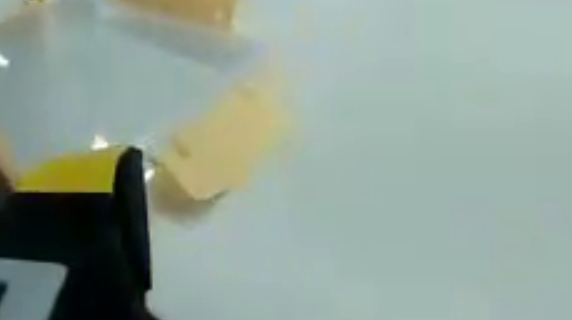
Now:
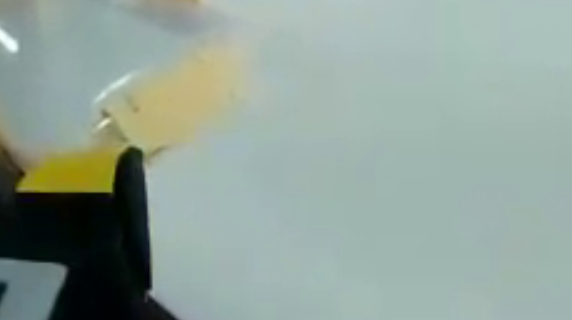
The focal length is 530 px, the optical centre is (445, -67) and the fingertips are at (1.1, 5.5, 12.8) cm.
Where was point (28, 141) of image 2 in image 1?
[32, 162]
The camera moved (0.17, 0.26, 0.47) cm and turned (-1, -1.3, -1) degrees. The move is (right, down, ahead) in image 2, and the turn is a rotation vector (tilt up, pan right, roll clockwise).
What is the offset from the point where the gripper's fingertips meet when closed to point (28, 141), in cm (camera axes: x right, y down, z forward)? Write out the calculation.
Same point in image 1: (32, 162)
Lens distortion: too large to triangulate
Depth ≈ 15.3 cm
Right of the camera ≈ -17.0 cm
Down from the camera ≈ 8.5 cm
From the fingertips = (right, down, depth) − fingertips = (-17.0, 8.5, 15.3) − (1.1, 5.5, 12.8) = (-18.1, 3.0, 2.5) cm
Would closing now pinch that exact spot? no
